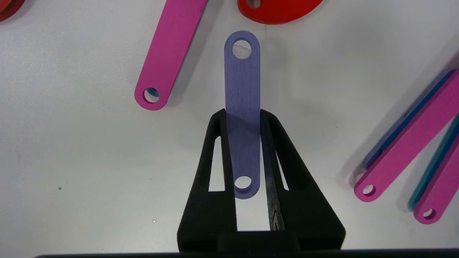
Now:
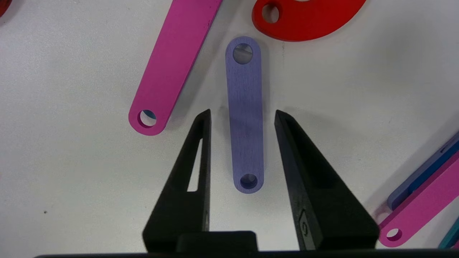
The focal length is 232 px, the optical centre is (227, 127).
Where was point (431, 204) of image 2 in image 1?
[398, 161]
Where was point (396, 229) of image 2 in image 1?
[370, 185]
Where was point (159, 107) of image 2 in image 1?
[161, 85]
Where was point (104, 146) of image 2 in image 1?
[113, 124]
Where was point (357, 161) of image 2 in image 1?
[335, 128]
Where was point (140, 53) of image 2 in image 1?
[142, 39]
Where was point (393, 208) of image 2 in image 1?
[368, 168]
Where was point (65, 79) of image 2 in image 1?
[76, 64]
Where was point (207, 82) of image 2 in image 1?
[201, 62]
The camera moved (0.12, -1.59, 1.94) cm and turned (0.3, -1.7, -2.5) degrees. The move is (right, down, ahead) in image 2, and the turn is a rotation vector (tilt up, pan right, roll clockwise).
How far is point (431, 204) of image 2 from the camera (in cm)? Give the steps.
Match in image 1: (398, 161)
Lens distortion: small
Corrected for the turn = (398, 161) rotated by (-0.3, 1.7, 2.5) degrees = (407, 171)
Shift in y = 171 - 204 = -33 px
Pixels from centre = 171 - 127 = 44 px
Depth = (focal length × move down - pixels from centre × move ahead) / shift = (232 × (-1.59) - 44 × 1.94) / (-33) = (-368.88 - 85.36) / (-33) = -454.24 / (-33) = 13.8 cm
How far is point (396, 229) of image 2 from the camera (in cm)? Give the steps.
Match in image 1: (370, 185)
Lens distortion: small
Corrected for the turn = (370, 185) rotated by (-0.3, 1.7, 2.5) degrees = (377, 194)
Shift in y = 194 - 229 = -35 px
Pixels from centre = 194 - 127 = 67 px
Depth = (focal length × move down - pixels from centre × move ahead) / shift = (232 × (-1.59) - 67 × 1.94) / (-35) = (-368.88 - 129.98) / (-35) = -498.86 / (-35) = 14.3 cm
